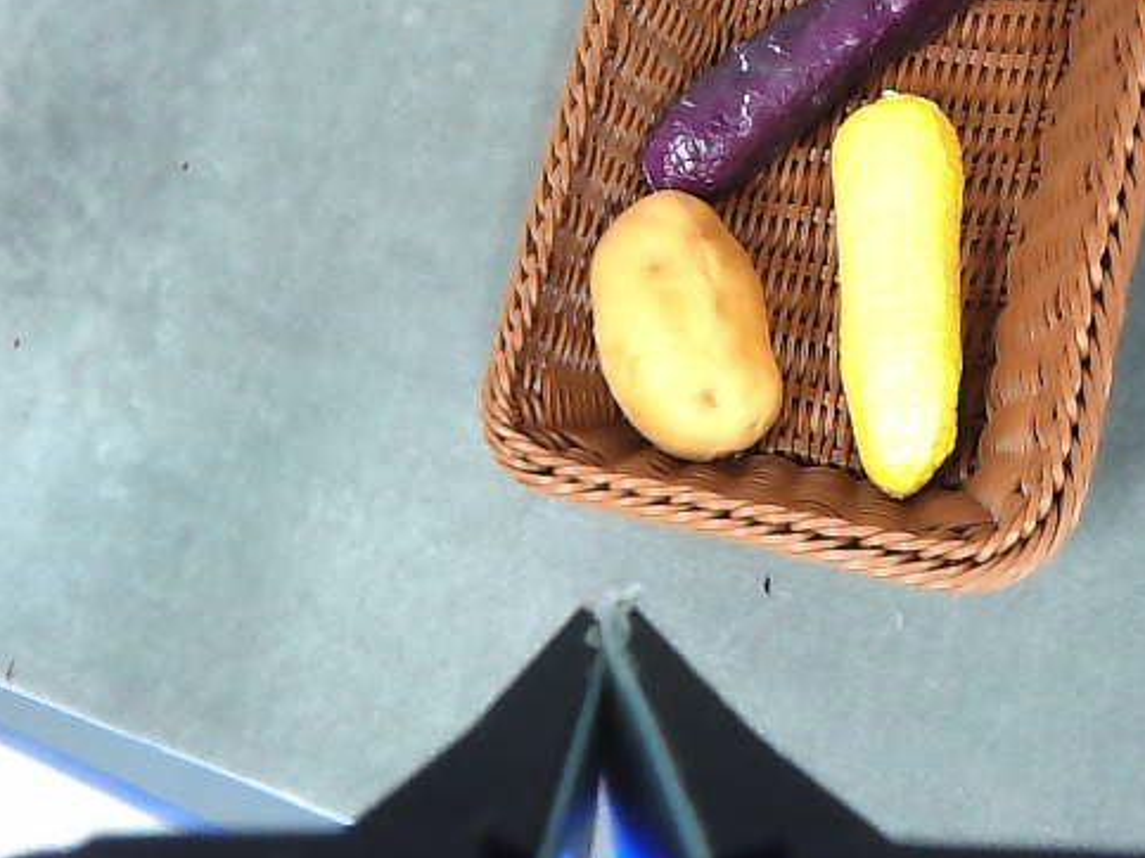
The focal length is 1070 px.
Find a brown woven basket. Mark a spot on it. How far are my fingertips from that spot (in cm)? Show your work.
Where the fingertips would meet: at (620, 629), depth ≈ 13.4 cm
Brown woven basket: at (1053, 77), depth ≈ 37.5 cm
Ahead = object depth - fingertip depth = 37.5 - 13.4 = 24.1 cm
Right of the fingertips ≈ 15.1 cm
Down from the fingertips ≈ -14.7 cm
Straight-line distance = √(ahead² + right² + down²) = √(24.1² + 15.1² + (-14.7)²) = 32.0 cm
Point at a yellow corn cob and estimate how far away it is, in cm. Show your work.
Pixel: (899, 176)
Edge pixels: (897, 93), (897, 496)
Span in pixels = 496 - 93 = 403 px
Real span ≈ 13.0 cm
Depth = focal length · real span / span in pixels = 1070 · 13.0 / 403 = 34.5 cm
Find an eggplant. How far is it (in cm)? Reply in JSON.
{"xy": [783, 77], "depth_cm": 36.1}
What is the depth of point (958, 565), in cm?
30.0
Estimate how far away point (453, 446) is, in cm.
43.2
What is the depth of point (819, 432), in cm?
37.4
